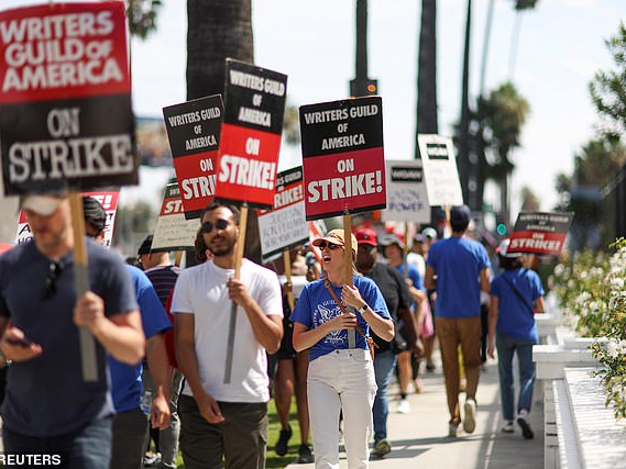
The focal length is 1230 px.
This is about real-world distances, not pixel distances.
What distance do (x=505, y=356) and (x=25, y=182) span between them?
8242mm

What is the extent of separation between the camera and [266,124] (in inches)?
270

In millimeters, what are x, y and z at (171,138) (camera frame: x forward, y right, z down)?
(8668, -1001, -675)

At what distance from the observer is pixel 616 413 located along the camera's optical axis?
20.9 feet

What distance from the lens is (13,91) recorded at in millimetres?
5261

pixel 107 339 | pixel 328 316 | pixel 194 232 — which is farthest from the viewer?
pixel 194 232

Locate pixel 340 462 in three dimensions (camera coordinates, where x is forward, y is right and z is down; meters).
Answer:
(10.80, 0.24, 2.01)

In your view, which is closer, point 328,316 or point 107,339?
point 107,339

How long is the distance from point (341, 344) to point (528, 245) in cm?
667

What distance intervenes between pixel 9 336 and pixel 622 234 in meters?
15.6

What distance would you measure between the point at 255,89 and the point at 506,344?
6.52 m

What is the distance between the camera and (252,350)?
635 centimetres

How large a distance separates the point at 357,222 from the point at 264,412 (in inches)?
738

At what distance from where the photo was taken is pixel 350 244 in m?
7.88

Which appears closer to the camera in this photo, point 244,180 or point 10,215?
point 244,180

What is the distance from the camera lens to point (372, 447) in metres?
11.6

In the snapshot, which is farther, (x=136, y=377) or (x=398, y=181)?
(x=398, y=181)

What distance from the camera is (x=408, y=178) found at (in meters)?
16.1

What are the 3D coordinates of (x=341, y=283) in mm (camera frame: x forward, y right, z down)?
(8022, 187, 324)

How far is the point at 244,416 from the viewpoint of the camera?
252 inches

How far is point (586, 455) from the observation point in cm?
593

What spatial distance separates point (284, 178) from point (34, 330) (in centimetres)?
574

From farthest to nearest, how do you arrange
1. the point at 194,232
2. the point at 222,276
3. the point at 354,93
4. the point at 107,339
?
the point at 354,93 → the point at 194,232 → the point at 222,276 → the point at 107,339
